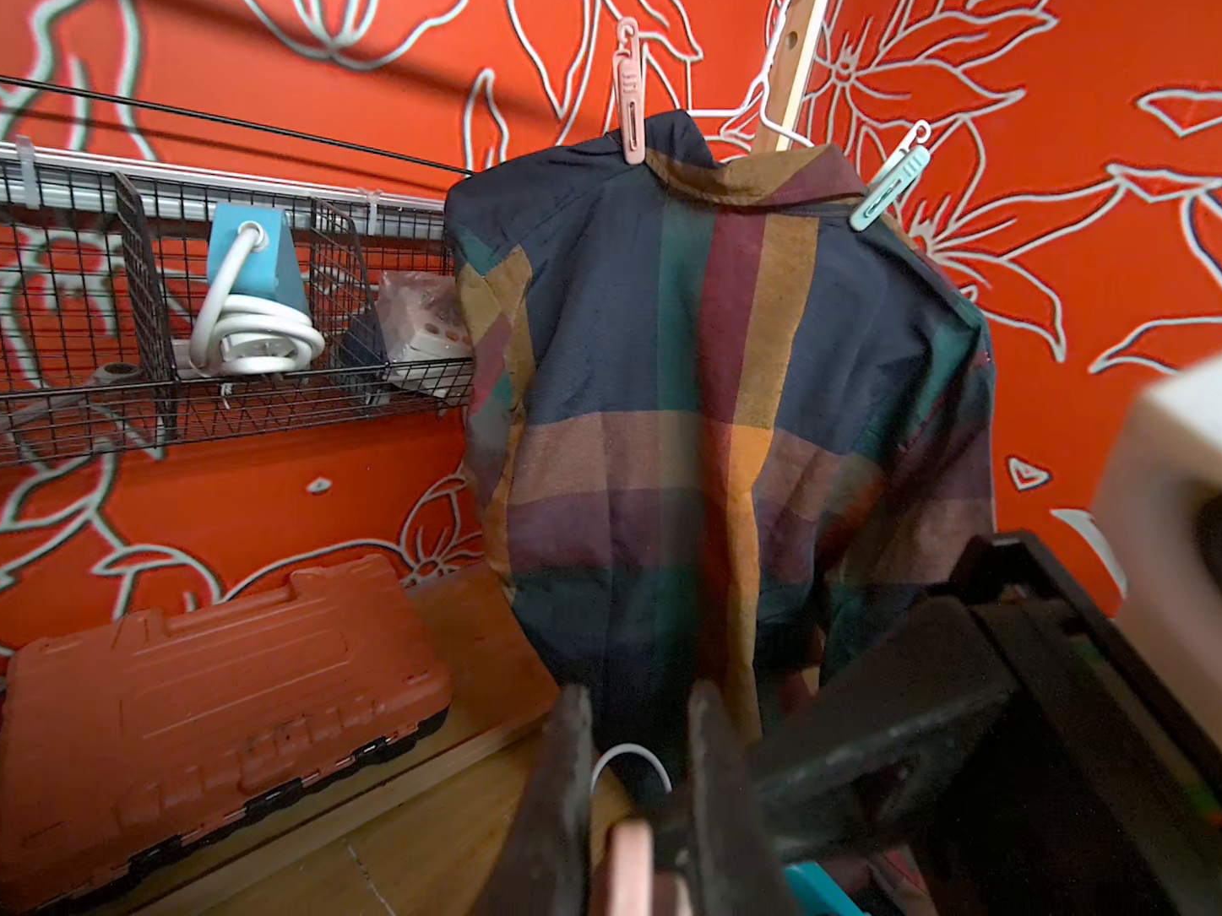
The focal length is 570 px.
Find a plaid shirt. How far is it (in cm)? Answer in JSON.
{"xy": [730, 463], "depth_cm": 36.3}
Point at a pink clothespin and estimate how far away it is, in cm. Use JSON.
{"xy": [628, 73], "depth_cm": 32.7}
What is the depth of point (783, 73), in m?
0.397
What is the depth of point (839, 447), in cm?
41.2
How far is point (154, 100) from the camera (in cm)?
37.5
